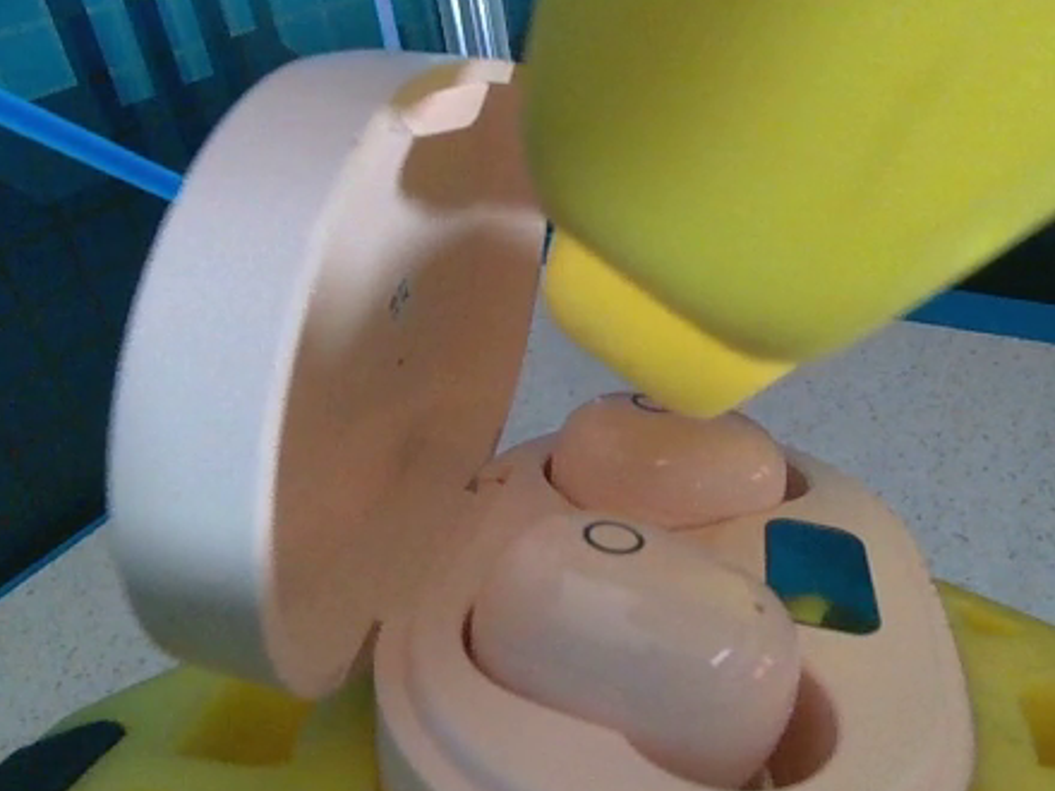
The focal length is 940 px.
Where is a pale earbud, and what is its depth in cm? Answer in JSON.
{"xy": [605, 619], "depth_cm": 6.0}
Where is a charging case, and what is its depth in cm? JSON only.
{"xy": [317, 499], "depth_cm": 5.7}
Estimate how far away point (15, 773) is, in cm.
6.2
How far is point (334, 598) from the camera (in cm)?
6.2
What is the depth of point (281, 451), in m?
0.051
